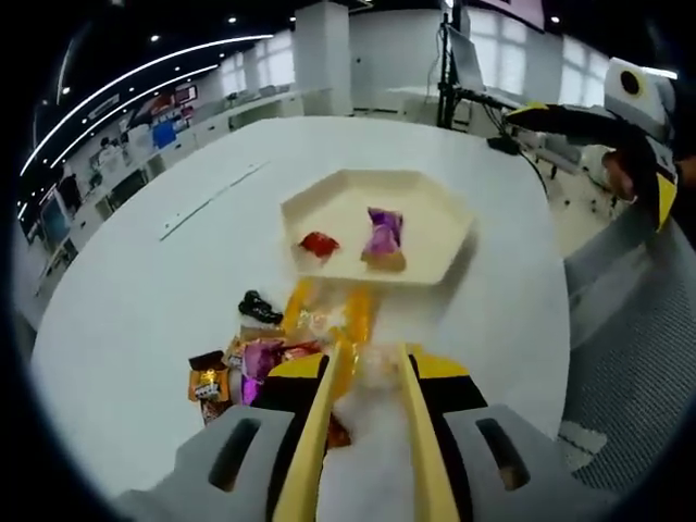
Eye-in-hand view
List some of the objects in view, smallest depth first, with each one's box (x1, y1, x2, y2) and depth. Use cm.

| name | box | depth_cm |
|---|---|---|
| brown wrapped candy | [200, 399, 233, 425] | 11.5 |
| brown wrapped candy | [326, 413, 351, 450] | 11.7 |
| purple candy | [241, 375, 262, 406] | 12.4 |
| brown wrapped candy | [188, 350, 231, 402] | 12.7 |
| purple candy | [244, 339, 283, 381] | 13.9 |
| yellow candy wrapper | [281, 278, 376, 400] | 16.9 |
| black wrapped candy | [238, 290, 283, 325] | 19.2 |
| purple candy | [363, 208, 403, 254] | 22.5 |
| red candy | [299, 232, 339, 258] | 22.9 |
| beige octagonal tray | [282, 170, 474, 285] | 26.9 |

